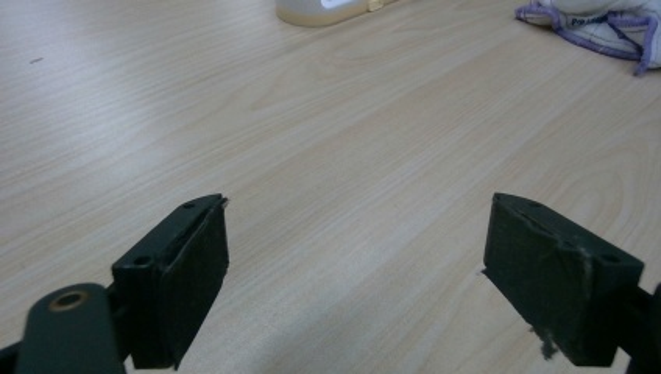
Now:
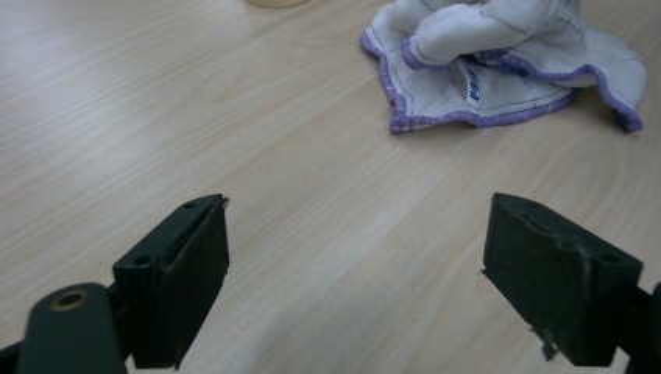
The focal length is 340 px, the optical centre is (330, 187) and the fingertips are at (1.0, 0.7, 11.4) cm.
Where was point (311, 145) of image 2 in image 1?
[337, 157]
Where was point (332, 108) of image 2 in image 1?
[359, 124]
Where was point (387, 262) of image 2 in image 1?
[406, 270]
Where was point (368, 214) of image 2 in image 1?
[390, 224]
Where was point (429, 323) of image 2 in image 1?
[443, 328]
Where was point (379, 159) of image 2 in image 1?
[401, 175]
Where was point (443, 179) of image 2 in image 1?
[460, 198]
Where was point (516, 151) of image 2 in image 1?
[529, 177]
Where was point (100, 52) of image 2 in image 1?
[131, 58]
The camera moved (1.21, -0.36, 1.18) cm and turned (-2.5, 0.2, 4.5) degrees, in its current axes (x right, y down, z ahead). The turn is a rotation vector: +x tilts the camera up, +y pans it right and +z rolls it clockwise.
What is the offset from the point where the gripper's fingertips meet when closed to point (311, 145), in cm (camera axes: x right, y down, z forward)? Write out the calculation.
In image 1: (337, 157)
Lens distortion: small
With the camera's turn undone = (337, 157) rotated by (2.5, -0.2, -4.5) degrees = (333, 142)
Shift in x = 333 - 311 = 22 px
Pixels from centre = 333 - 330 = 3 px
Depth = (focal length * move right - pixels from centre * move ahead) / shift = (340 * 1.21 - 3 * 1.18) / 22 = (411.4 - 3.54) / 22 = 407.86 / 22 = 18.5 cm
Right of the camera = (x - centre x) * depth / focal length = (311 - 330) * 18.5 / 340 = -1.0 cm
Down from the camera = (y - centre y) * depth / focal length = (145 - 187) * 18.5 / 340 = -2.3 cm
From the fingertips = (right, down, depth) - fingertips = (-1.0, -2.3, 18.5) - (1.0, 0.7, 11.4) = (-2.0, -3.0, 7.1) cm
Between the fingers? no
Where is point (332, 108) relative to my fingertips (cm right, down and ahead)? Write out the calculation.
In image 1: (359, 124)
Lens distortion: small
With the camera's turn undone = (359, 124) rotated by (2.5, -0.2, -4.5) degrees = (352, 106)
Shift in x = 352 - 332 = 20 px
Pixels from centre = 352 - 330 = 22 px
Depth = (focal length * move right - pixels from centre * move ahead) / shift = (340 * 1.21 - 22 * 1.18) / 20 = (411.4 - 25.96) / 20 = 385.44 / 20 = 19.3 cm
Right of the camera = (x - centre x) * depth / focal length = (332 - 330) * 19.3 / 340 = 0.1 cm
Down from the camera = (y - centre y) * depth / focal length = (108 - 187) * 19.3 / 340 = -4.5 cm
From the fingertips = (right, down, depth) - fingertips = (0.1, -4.5, 19.3) - (1.0, 0.7, 11.4) = (-0.9, -5.2, 7.9) cm
Between the fingers? no
